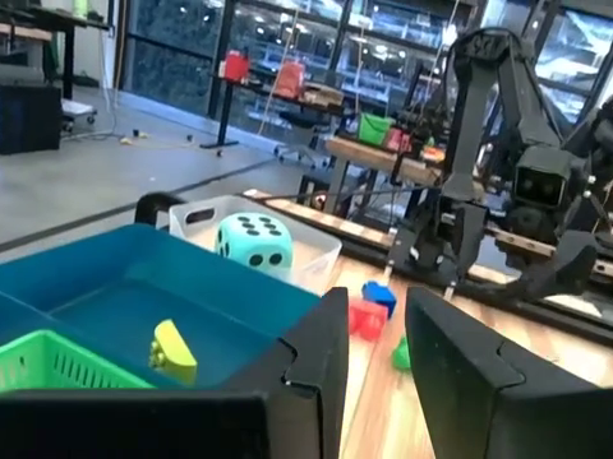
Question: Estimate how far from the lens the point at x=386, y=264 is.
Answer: 69.9cm.

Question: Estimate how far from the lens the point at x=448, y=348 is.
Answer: 7.1cm.

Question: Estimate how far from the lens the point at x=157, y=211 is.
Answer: 67.4cm.

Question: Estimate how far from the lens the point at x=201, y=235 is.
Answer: 59.0cm.

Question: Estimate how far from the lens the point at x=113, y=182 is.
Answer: 313.3cm.

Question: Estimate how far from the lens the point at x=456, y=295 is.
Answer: 67.3cm.

